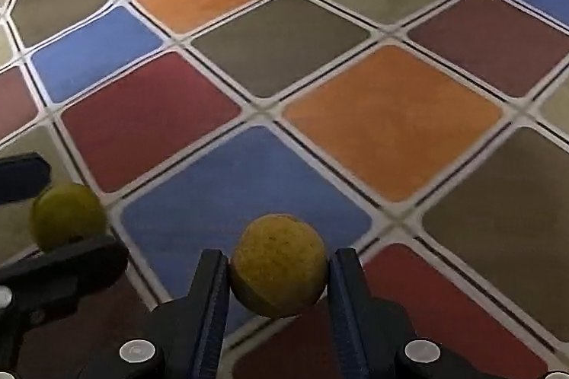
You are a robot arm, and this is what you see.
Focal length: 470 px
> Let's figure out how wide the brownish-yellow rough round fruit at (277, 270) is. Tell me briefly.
About 23 mm across.
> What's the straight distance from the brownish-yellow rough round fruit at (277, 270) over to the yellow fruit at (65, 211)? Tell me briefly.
About 79 mm.
